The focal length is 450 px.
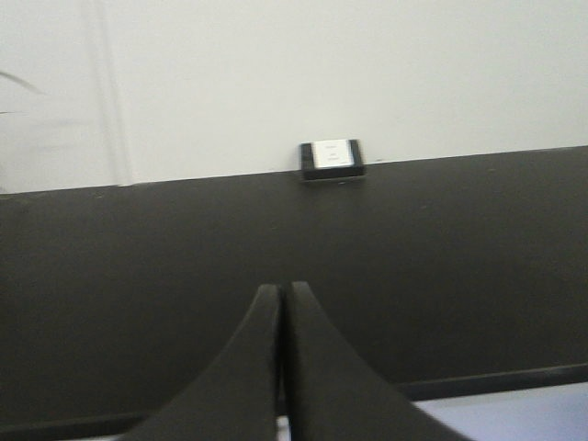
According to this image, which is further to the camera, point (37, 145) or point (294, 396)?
point (37, 145)

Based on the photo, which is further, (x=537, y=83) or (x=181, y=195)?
(x=537, y=83)

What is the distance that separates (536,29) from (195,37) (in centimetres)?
78.5

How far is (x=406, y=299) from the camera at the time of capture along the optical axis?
1.884 ft

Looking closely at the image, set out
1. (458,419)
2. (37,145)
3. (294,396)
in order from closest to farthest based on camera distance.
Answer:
(294,396) < (458,419) < (37,145)

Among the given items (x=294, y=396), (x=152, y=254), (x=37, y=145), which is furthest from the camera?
(x=37, y=145)

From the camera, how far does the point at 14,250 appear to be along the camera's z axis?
0.785 m

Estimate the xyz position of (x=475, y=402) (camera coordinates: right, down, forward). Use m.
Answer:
(0.186, 0.201, 0.443)

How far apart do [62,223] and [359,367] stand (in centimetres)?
92.9

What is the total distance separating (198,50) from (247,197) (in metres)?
0.356

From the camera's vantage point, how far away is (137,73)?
3.348ft

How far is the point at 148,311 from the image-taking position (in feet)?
1.923

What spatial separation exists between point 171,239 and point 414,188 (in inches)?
19.93

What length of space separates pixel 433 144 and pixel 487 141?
13.9 cm

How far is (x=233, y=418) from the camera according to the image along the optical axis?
61 mm

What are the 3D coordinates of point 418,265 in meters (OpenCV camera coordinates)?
(0.192, 0.096, 0.651)

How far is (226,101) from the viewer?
1057 millimetres

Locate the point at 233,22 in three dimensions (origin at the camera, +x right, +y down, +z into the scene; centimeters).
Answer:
(-11.5, -39.2, 99.6)

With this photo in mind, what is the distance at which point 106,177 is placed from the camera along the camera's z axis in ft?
3.607

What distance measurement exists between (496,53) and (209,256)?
0.831m

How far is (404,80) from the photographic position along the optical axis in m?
1.068

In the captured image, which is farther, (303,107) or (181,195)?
(303,107)

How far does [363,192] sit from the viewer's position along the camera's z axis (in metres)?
0.947
